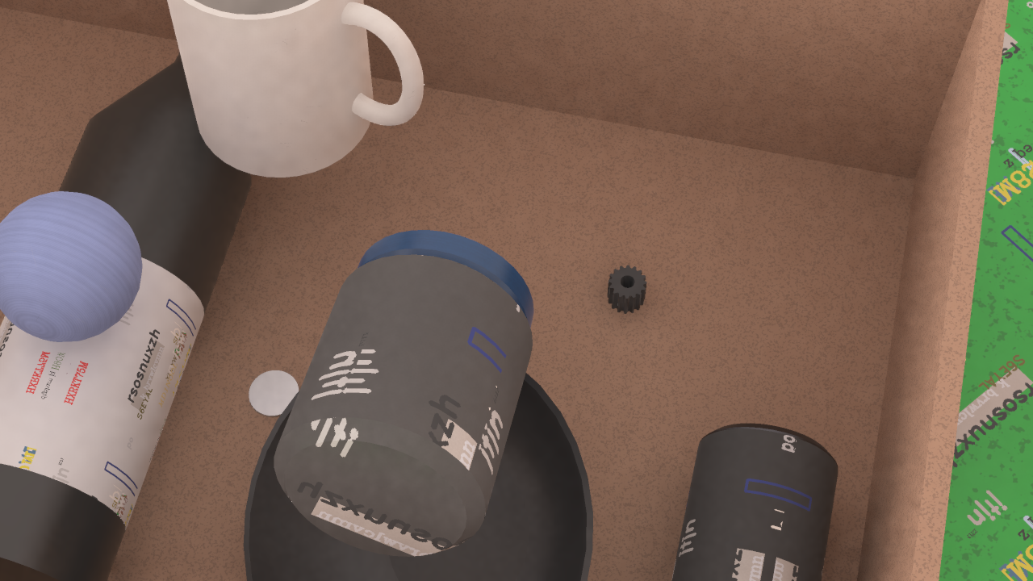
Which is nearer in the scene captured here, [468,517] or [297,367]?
[468,517]

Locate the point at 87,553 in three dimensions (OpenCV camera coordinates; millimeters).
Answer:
(-189, 116, 742)

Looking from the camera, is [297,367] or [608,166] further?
[608,166]

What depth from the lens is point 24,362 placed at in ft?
2.496

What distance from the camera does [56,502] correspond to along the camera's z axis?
0.735 meters

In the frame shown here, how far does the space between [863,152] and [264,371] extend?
0.335 meters

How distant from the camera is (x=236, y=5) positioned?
82.4cm

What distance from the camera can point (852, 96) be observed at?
2.803ft

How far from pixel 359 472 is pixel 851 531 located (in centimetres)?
28.5

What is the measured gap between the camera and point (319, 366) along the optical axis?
0.655 meters

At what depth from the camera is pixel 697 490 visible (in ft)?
2.524

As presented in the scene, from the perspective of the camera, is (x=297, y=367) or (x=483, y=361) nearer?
(x=483, y=361)

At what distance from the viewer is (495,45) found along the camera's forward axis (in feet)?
2.912

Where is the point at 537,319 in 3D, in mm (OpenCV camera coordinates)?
(11, 15, 866)

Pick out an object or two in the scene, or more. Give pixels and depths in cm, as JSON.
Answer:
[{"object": "mug", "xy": [288, 79], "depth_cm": 75.3}, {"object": "coin", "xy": [272, 392], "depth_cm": 84.6}]

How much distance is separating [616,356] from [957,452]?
0.175 meters

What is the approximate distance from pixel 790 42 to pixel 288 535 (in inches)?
13.45

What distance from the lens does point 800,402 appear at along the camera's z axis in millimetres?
842
